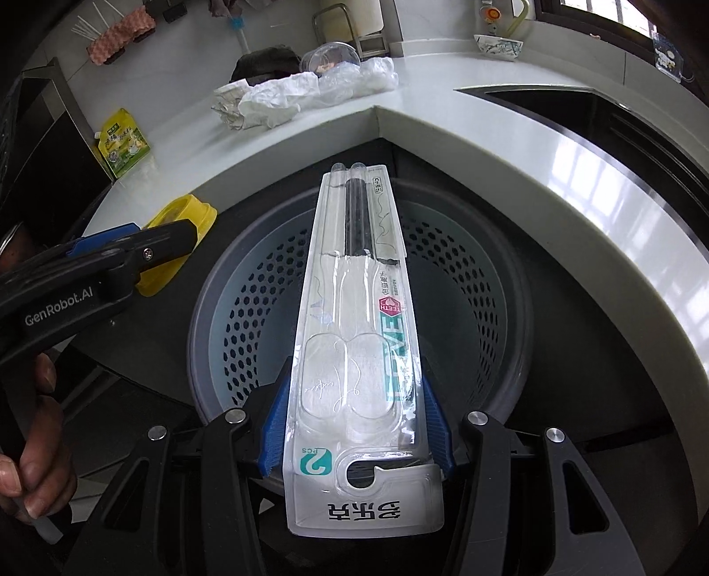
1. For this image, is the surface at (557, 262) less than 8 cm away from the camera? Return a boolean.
False
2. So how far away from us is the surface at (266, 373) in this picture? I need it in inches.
Close to 11.1 in.
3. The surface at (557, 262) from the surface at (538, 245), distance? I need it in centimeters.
Best guess: 1.6 cm.
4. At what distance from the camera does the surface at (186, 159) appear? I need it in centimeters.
Around 26.0 cm.
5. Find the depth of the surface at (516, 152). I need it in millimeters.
The surface at (516, 152) sits about 127 mm away.
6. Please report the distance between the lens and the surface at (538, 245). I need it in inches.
It's about 5.6 in away.
